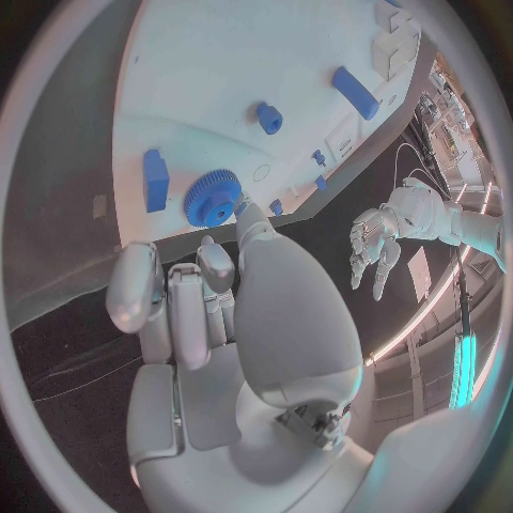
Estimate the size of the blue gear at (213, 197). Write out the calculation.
Actual size ~ 5.7 cm
Endpoints: (189, 222), (235, 176)
Size in the image = sqrt((235 - 189)**2 + (222 - 176)**2) = 65 px
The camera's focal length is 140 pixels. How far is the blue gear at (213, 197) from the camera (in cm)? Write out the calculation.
Distance from the camera = focal length * actual size / size in the image = 140 * 5.7 / 65 = 12.3 cm
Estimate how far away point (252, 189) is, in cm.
18.2
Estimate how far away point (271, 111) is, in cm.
7.6
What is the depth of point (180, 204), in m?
0.129
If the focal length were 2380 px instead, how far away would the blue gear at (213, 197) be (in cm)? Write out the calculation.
Distance from the camera = focal length * actual size / size in the image = 2380 * 5.7 / 65 = 208.7 cm
